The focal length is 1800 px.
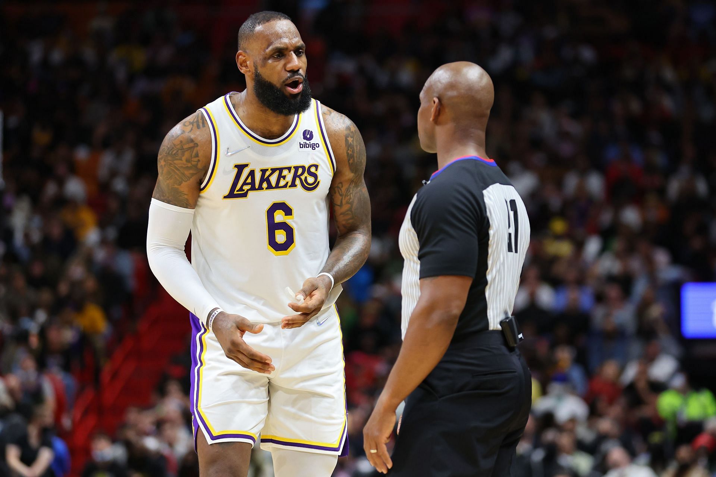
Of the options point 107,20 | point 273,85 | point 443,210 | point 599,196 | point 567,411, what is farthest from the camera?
point 107,20

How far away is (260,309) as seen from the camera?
884 centimetres

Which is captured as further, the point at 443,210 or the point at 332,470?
the point at 332,470

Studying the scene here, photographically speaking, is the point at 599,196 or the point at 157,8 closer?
the point at 599,196

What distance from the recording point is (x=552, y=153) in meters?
32.8

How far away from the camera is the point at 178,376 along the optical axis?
84.4ft

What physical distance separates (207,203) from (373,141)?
25068 millimetres

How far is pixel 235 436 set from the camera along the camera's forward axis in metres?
8.51

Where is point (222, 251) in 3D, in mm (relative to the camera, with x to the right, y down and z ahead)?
(-670, 67, 8937)

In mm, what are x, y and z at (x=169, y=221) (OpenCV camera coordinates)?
(-932, -85, 8898)

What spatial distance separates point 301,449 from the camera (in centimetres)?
891

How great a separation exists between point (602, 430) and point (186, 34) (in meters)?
21.0

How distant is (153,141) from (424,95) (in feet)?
88.6

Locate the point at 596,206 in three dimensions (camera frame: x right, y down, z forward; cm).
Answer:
(394, -53, 2989)

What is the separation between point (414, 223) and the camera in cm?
741

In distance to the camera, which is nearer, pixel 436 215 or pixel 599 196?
pixel 436 215

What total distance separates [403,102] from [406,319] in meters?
27.8

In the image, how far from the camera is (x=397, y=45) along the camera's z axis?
126ft

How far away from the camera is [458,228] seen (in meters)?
7.11

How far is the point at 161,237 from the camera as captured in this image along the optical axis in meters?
8.96

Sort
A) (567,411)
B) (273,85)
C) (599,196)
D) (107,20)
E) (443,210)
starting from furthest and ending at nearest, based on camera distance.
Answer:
1. (107,20)
2. (599,196)
3. (567,411)
4. (273,85)
5. (443,210)

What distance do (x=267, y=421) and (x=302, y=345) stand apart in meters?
0.46

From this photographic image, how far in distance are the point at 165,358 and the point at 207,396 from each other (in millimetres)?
21626
